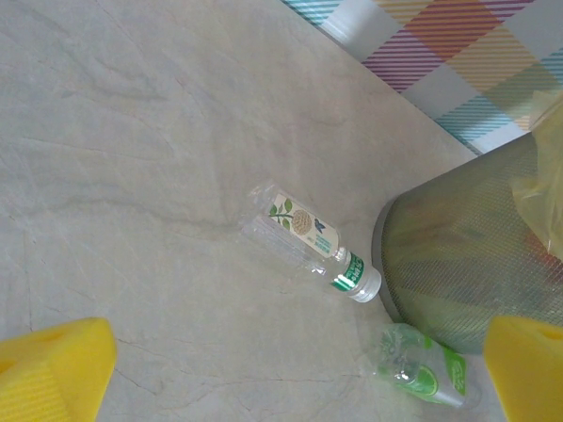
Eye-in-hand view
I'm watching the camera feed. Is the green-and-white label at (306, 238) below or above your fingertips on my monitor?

The green-and-white label at (306, 238) appears above the fingertips in the picture.

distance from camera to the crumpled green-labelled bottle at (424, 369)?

37.0cm, roughly.

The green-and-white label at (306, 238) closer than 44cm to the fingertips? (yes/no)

yes

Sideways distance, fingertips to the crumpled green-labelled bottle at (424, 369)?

About 12.9cm to the right, I think.

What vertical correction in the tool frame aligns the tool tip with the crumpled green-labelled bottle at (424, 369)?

Offset is 24.6cm down.

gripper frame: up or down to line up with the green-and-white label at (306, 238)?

You'd move down.

